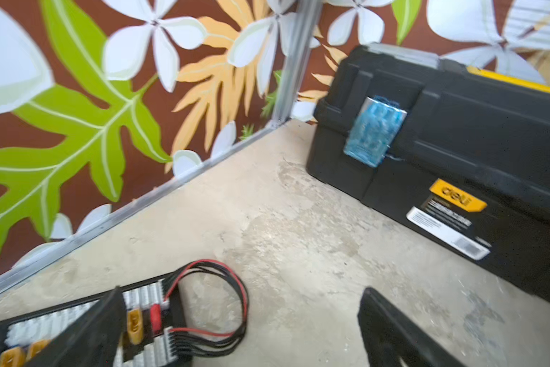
Robot, is the black connector board at 54,325 under 67 millimetres from your finger tips?
no
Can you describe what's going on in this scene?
A dark toolbox and a board full of connectors with red and black wires sit on a pale, mottled surface. Behind them is a brown panel decorated with white flowers and green and orange leaves. Two dark gripper fingers poke in at the bottom of the view.
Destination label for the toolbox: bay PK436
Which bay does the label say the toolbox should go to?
The label says the toolbox should go to bay PK436.
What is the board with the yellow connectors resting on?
A pale, mottled stone-like surface
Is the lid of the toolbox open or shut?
Shut
